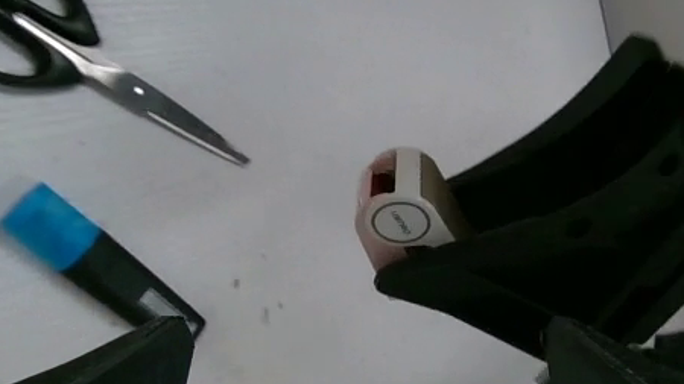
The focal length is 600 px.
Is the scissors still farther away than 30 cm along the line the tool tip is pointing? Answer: no
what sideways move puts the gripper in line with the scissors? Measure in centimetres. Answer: Roughly 14.7 cm left.
